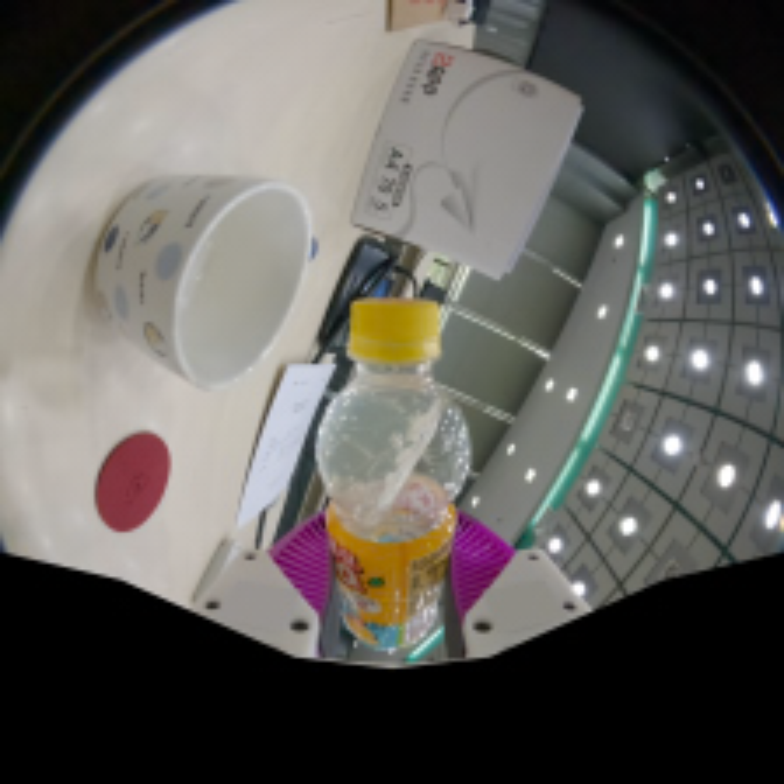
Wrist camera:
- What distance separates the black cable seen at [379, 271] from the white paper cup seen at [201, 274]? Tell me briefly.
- Approximately 0.39 metres.
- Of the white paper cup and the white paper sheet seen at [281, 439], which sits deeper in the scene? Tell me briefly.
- Looks like the white paper sheet.
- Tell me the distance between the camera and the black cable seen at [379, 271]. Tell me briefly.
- Its depth is about 0.50 metres.
